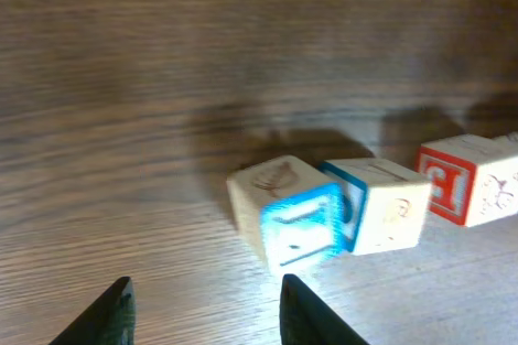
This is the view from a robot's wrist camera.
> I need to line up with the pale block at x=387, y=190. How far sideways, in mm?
right by 65 millimeters
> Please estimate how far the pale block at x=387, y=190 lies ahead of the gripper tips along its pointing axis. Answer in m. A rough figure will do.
0.04 meters
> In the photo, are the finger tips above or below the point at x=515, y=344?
above
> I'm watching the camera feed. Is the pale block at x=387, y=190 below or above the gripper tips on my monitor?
above
